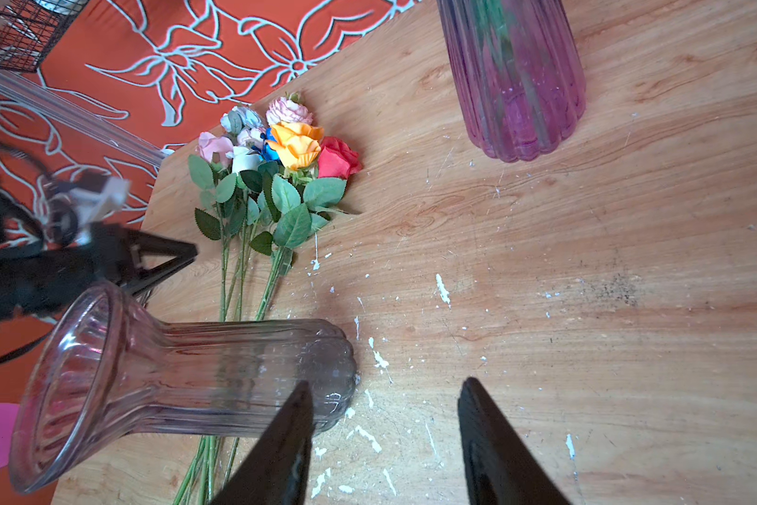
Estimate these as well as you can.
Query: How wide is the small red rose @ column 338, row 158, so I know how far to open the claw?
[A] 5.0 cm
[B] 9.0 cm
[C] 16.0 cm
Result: [A]
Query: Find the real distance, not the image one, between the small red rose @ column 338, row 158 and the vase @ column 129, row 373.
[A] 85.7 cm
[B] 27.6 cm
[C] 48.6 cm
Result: [B]
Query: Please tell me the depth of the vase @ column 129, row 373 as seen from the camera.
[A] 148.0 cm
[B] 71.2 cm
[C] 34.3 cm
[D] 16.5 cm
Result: [D]
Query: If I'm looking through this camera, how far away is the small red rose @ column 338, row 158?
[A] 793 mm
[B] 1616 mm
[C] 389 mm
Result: [C]
